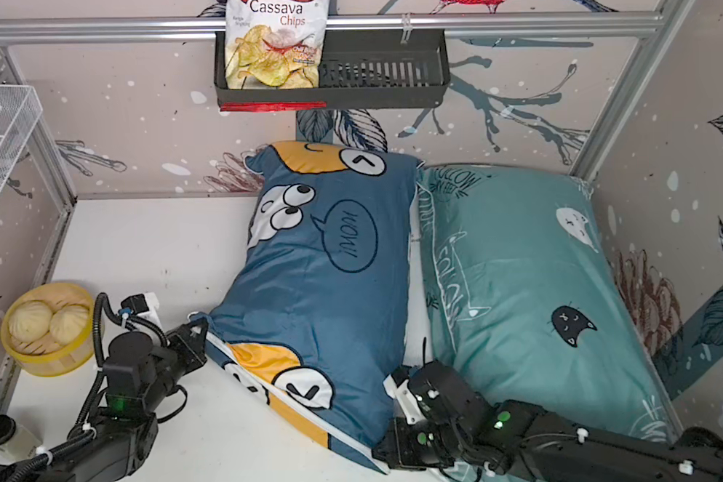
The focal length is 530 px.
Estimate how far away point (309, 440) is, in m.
0.86
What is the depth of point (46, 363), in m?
0.93
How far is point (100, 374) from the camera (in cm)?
67.5
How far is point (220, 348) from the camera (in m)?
0.87
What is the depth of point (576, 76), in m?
1.05
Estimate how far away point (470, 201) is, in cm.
104.2
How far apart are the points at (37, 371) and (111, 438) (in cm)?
42.2
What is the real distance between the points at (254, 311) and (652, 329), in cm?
76.1
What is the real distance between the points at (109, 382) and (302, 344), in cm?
30.1
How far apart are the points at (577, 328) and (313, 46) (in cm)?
62.2
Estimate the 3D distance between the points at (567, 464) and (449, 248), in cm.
48.6
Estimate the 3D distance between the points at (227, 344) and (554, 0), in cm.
83.0
